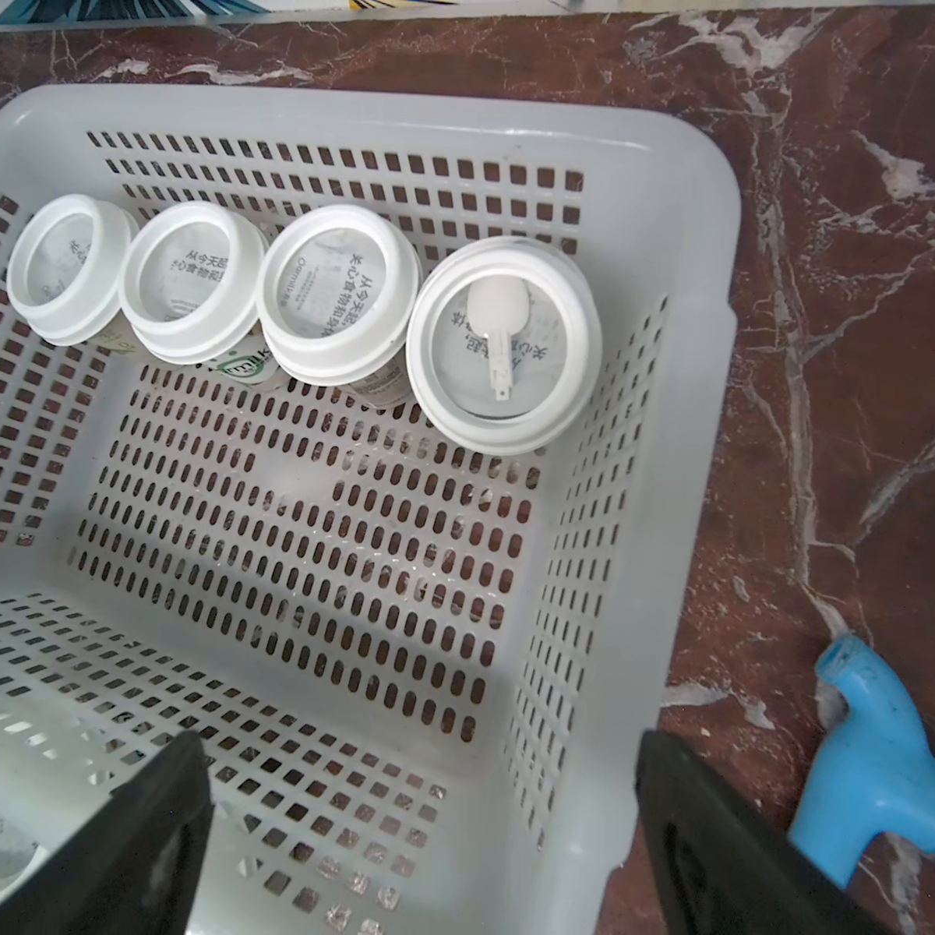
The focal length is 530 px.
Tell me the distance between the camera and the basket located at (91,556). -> 30.8 centimeters
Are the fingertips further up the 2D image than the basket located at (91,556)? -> no
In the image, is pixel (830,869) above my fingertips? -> no
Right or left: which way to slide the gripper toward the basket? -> left
